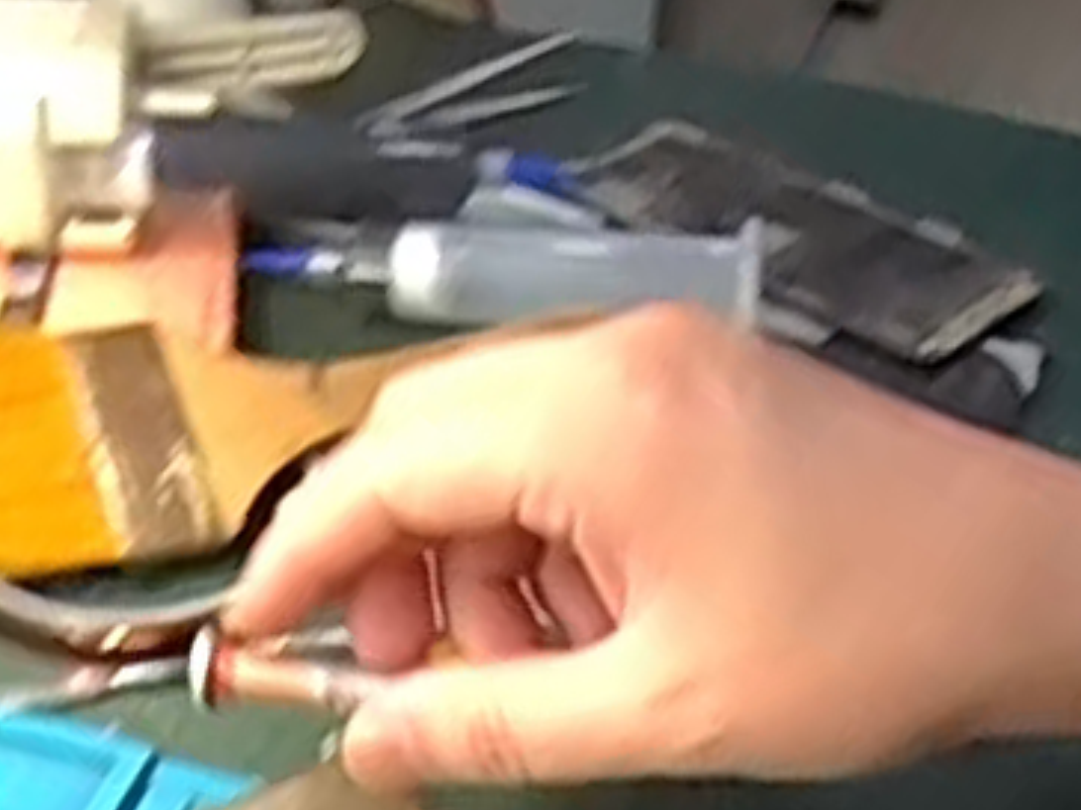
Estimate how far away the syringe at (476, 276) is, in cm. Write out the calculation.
Opposite edges: (250, 266), (762, 266)
Real size ~ 13.5 cm
Size in the image = 762 - 250 = 512 px
Focal length ~ 1780 px
Distance from the camera = focal length * real size / size in the image = 1780 * 13.5 / 512 = 46.9 cm
